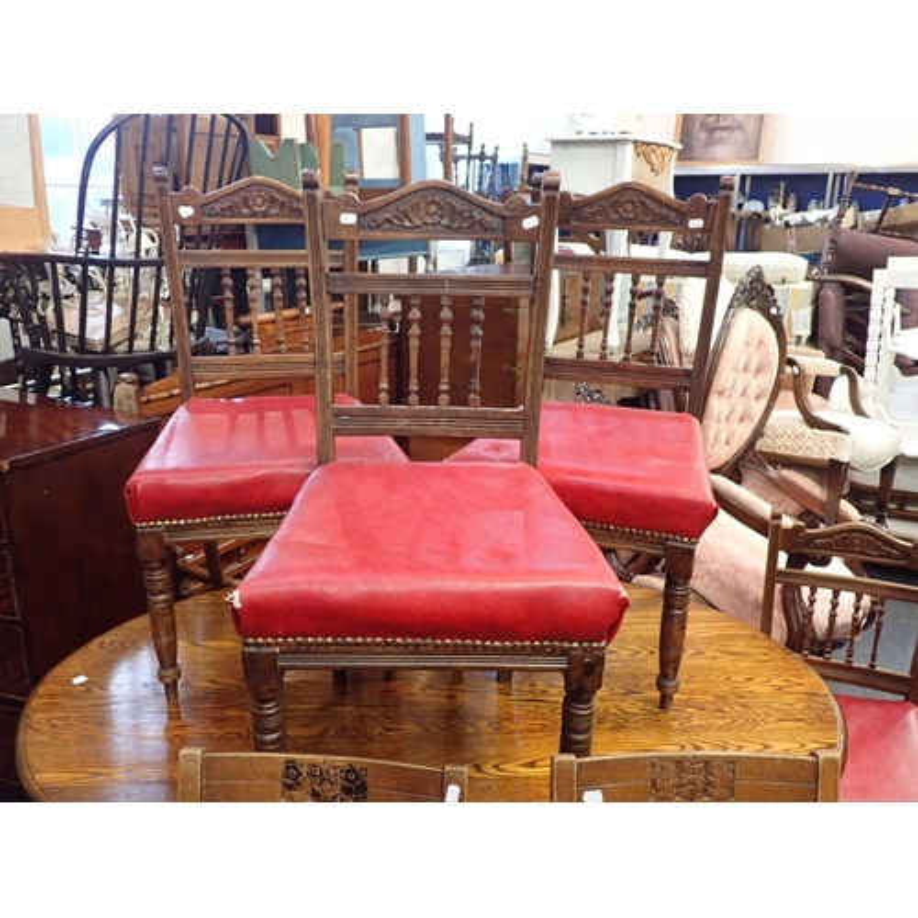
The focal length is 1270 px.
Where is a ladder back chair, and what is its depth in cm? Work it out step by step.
Pixel: (428, 516)
Edge pixels: (423, 665), (439, 180)
Size in pixels = √((439 - 423)² + (665 - 180)²) = 485 px
True size ≈ 66.3 cm
Distance = focal length · true size / size in pixels = 1270 · 66.3 / 485 = 173.6 cm
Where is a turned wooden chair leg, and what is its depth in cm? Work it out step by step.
Pixel: (674, 619)
Edge pixels: (665, 709), (682, 544)
Size in pixels = √((682 - 665)² + (709 - 544)²) = 166 px
True size ≈ 27.0 cm
Distance = focal length · true size / size in pixels = 1270 · 27.0 / 166 = 206.6 cm
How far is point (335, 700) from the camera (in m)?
2.151
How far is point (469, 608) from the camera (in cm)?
167.6
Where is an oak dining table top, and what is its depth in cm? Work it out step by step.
Pixel: (406, 711)
Edge pixels: (24, 718), (832, 696)
Size in pixels = √((832 - 24)² + (718 - 696)²) = 808 px
True size ≈ 134.5 cm
Distance = focal length · true size / size in pixels = 1270 · 134.5 / 808 = 211.4 cm
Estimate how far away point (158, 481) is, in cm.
199.9
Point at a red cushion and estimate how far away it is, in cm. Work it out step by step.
Pixel: (430, 559)
Edge pixels: (261, 559), (606, 562)
Size in pixels = √((606 - 261)² + (562 - 559)²) = 345 px
True size ≈ 46.3 cm
Distance = focal length · true size / size in pixels = 1270 · 46.3 / 345 = 170.4 cm
